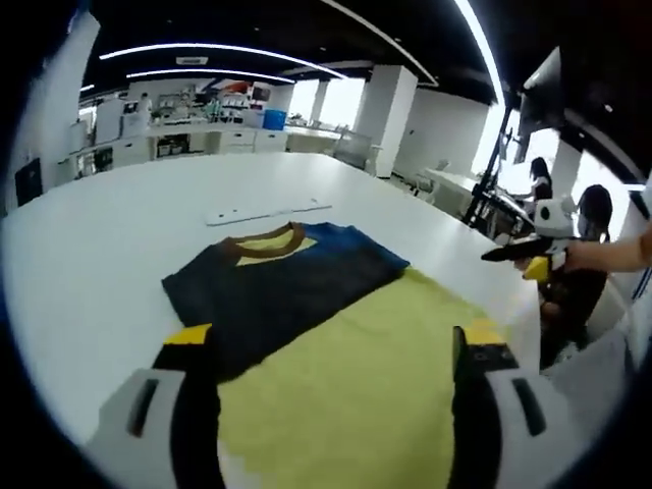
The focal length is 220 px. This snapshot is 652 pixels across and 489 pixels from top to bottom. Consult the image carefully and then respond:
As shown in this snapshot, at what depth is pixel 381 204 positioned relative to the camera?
62.4 centimetres

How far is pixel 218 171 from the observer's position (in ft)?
1.921

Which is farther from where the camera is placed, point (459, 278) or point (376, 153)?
point (376, 153)

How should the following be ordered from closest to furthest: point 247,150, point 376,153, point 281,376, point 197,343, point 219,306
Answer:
point 197,343 < point 281,376 < point 219,306 < point 247,150 < point 376,153

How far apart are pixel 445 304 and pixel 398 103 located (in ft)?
14.944

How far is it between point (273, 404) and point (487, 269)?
20.34 inches

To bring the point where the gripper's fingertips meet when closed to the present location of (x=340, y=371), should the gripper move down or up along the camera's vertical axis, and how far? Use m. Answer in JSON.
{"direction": "down", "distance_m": 0.076}

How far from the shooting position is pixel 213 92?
13.400ft

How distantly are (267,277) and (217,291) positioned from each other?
0.067 metres

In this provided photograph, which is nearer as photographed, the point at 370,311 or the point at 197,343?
the point at 197,343

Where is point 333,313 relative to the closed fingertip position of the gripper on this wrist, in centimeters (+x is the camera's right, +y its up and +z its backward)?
(0.2, -3.6, -11.5)

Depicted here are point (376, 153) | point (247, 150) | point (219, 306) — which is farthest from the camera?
point (376, 153)

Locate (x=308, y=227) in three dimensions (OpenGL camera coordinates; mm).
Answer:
(-47, 21, -393)

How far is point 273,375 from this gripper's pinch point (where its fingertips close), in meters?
0.095

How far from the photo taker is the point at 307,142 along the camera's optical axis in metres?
2.660

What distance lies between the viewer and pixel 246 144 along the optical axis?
2.001 metres

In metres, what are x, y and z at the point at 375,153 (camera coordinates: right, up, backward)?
(0.750, 1.553, -3.620)

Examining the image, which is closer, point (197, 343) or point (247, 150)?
point (197, 343)

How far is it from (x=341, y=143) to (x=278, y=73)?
16.507 ft

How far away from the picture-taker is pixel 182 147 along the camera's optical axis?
339.8 centimetres

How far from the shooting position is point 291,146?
8.409 ft

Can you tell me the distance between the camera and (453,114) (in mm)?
3696

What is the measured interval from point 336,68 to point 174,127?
4.702 meters

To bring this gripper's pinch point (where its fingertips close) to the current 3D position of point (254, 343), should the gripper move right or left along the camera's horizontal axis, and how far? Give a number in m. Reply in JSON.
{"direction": "left", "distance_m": 0.074}

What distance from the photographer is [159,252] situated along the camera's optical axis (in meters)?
0.246

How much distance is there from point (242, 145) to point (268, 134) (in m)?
0.316

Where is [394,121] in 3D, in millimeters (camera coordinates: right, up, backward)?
(1254, 2419, -3826)
